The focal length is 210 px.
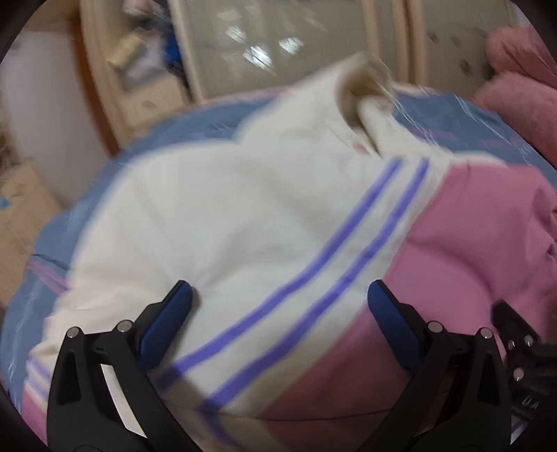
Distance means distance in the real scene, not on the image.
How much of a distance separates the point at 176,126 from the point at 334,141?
47.2 cm

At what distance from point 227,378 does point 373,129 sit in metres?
0.259

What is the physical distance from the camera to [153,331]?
0.063m

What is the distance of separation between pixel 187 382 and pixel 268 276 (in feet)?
0.228

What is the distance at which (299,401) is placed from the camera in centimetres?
7.1

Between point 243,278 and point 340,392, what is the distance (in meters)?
0.076

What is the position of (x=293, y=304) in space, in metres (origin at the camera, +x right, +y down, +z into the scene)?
(0.007, 0.040, 0.099)

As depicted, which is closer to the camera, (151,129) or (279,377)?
(279,377)

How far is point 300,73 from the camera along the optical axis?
69.5cm

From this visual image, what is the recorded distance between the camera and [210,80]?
72.3 cm

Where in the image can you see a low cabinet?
[21,208]

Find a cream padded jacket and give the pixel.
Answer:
(243, 216)

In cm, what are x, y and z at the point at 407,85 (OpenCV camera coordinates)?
(49.8, -52.8, 59.0)

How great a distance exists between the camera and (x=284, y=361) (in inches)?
3.28

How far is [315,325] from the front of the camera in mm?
93

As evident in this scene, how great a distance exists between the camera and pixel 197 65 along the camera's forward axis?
66.7 centimetres

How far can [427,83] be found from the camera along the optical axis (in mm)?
608

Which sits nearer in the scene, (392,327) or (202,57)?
(392,327)

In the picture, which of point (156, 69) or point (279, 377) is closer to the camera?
point (279, 377)
